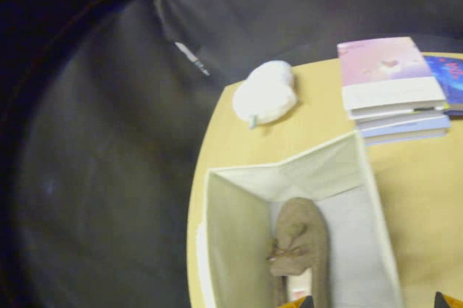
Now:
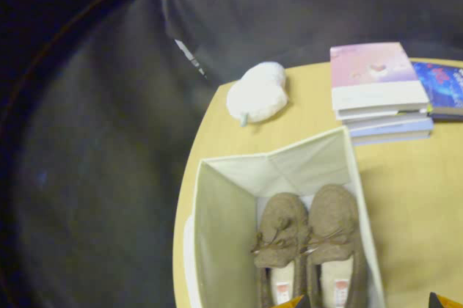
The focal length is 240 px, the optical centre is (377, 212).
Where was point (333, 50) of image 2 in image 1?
[341, 47]
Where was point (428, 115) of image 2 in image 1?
[444, 112]
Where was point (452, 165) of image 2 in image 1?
out of view
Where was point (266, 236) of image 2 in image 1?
[281, 243]
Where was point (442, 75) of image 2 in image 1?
[456, 69]
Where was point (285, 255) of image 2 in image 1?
[302, 262]
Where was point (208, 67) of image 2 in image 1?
[213, 67]
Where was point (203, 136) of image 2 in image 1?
[211, 139]
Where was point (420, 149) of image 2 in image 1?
[436, 148]
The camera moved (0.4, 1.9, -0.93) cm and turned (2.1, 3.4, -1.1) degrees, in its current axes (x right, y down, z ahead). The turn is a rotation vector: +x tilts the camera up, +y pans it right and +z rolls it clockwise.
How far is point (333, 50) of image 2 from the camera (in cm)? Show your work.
Match in image 1: (341, 47)
Lens distortion: too large to triangulate
Depth by eye ≈ 39.5 cm
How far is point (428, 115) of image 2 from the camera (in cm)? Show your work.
Match in image 1: (444, 112)
Lens distortion: too large to triangulate
Depth by eye ≈ 39.5 cm
